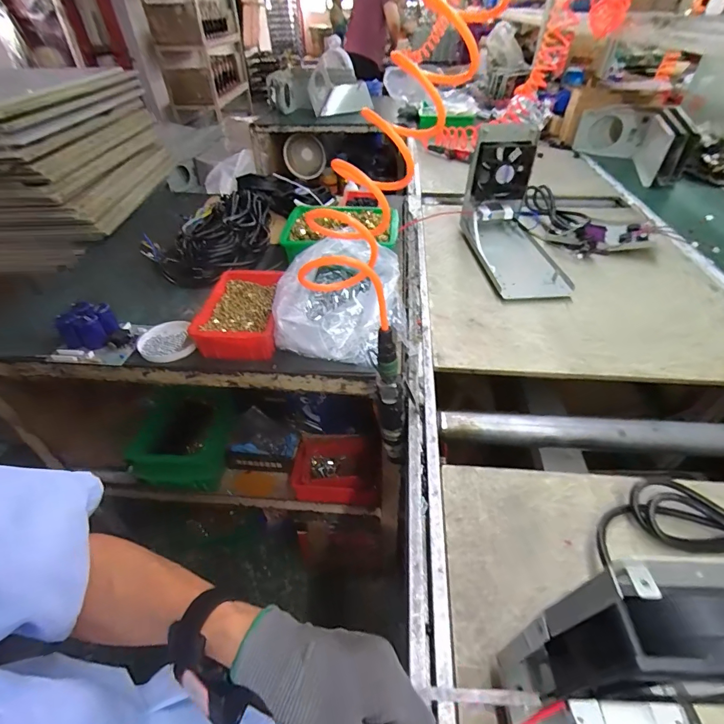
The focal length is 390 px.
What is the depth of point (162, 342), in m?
0.680
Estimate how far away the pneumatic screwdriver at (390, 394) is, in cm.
57.4
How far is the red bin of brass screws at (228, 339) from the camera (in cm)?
71.4
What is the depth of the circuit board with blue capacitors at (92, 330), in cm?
66.5
